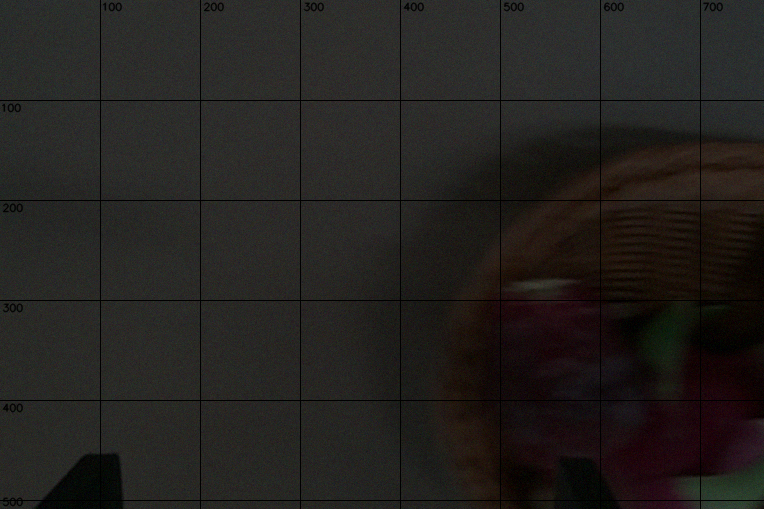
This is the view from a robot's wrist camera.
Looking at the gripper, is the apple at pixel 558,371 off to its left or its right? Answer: Right
